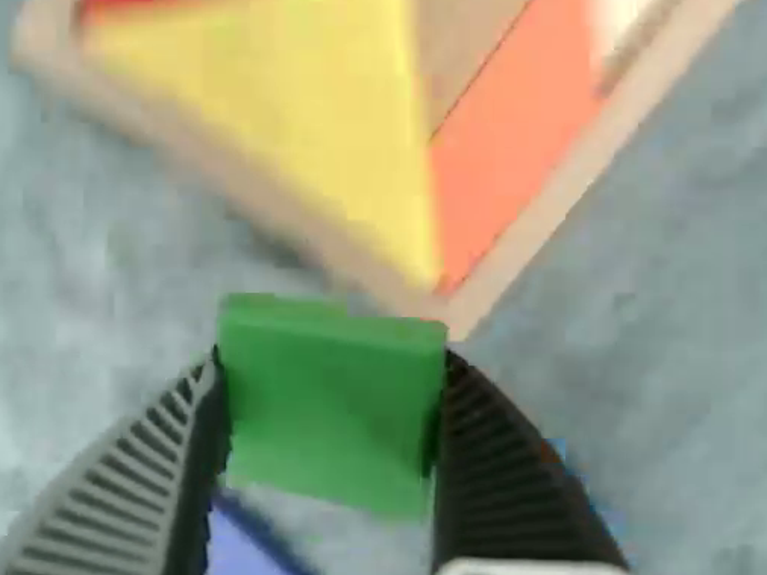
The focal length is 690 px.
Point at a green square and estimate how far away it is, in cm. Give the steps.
Position in the image: (326, 407)
Opposite edges: (314, 496), (337, 304)
Size in pixels = sqrt((337 - 314)^2 + (496 - 304)^2) = 193 px
Real size ≈ 3.6 cm
Distance from the camera = focal length * real size / size in pixels = 690 * 3.6 / 193 = 12.9 cm
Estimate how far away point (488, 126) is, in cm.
15.1
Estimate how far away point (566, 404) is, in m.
0.185
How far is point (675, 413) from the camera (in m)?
0.184
